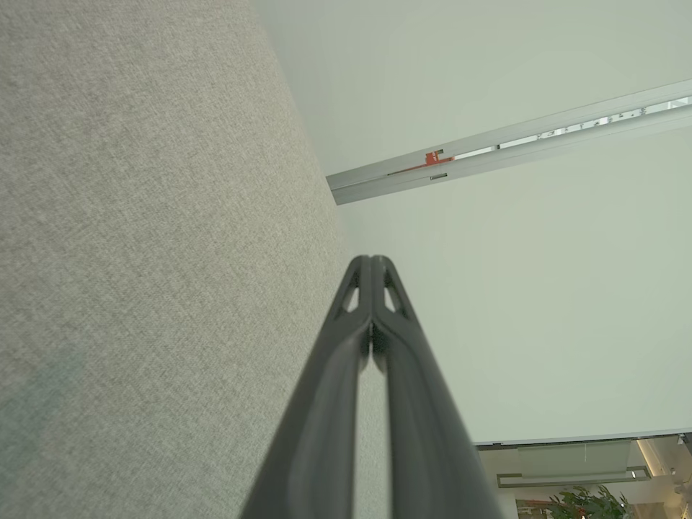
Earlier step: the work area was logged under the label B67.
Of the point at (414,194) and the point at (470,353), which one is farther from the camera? The point at (470,353)
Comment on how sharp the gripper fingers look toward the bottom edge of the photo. The parts of the fingers nearest the camera, at the bottom edge, look soft and out of focus.
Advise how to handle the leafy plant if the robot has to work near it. Move slowly around the plant and avoid squeezing or snagging its leaves.
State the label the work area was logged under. The work area was logged under the label B67.
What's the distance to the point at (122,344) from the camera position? 6.2 inches
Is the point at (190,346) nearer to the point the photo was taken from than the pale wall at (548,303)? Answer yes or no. Yes
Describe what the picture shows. A dark gripper with its fingers together points toward a grey, fabric-textured surface beside smooth pale panels split by a metallic strip, with green leaves at the lower right.
